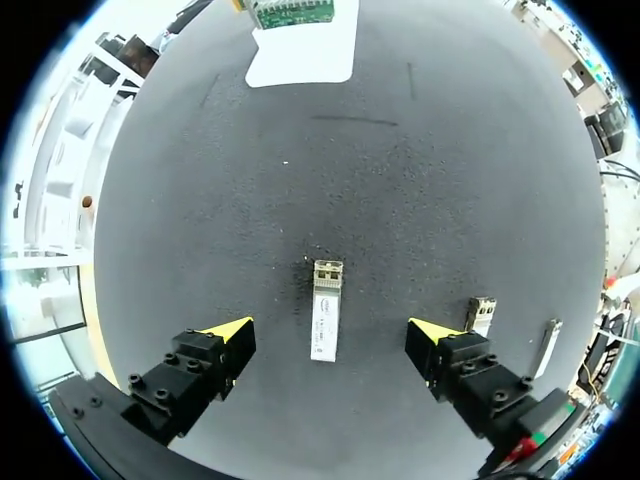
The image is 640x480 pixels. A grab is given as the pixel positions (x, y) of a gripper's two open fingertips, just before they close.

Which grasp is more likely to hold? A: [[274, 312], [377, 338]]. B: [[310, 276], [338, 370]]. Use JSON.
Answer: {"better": "A", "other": "finger_hits_object"}

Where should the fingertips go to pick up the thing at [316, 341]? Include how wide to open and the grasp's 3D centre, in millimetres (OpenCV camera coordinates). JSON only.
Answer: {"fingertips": [[293, 310], [359, 315]], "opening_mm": 37, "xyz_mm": [-2, 37, 110]}

